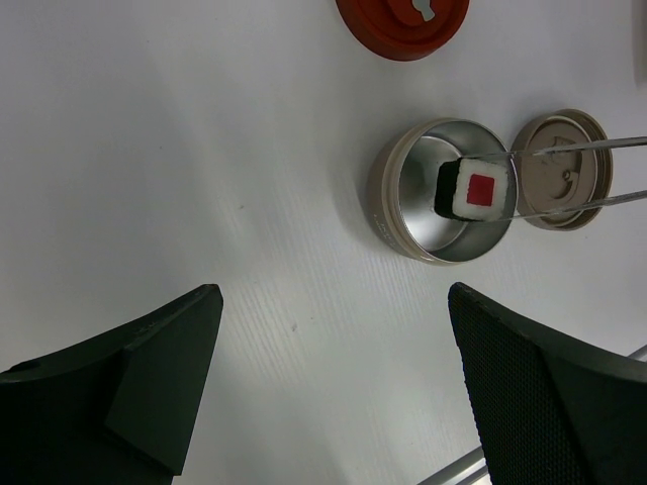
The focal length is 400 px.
Question: Forward distance along the gripper's pointing direction, fingertips to the red lid near (398,29)?
Answer: 0.252 metres.

Question: The brown lid near (558,181) right of the gripper? Return a boolean.
Answer: True

Question: What's the lateral misalignment of the red lid near (398,29) relative to the jaws?
Answer: Right 0.053 metres.

Question: How far away from the viewer does the brown lid near (558,181) sit?
Answer: 0.388 metres.

